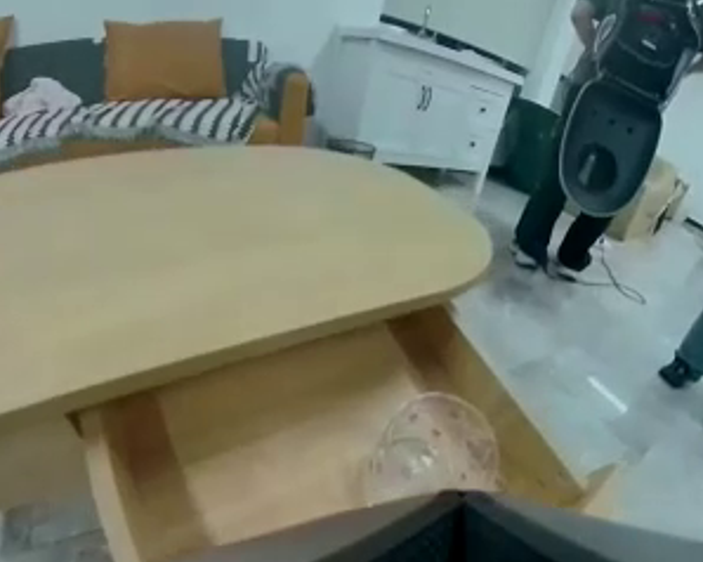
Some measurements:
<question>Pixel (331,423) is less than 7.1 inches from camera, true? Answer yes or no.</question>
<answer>no</answer>
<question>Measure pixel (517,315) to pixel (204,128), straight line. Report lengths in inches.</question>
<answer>51.5 inches</answer>
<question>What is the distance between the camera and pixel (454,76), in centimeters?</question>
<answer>178.8 centimeters</answer>
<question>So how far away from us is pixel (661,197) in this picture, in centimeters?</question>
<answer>215.8 centimeters</answer>
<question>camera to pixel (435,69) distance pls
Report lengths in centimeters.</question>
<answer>172.8 centimeters</answer>
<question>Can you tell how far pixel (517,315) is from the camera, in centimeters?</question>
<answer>112.3 centimeters</answer>
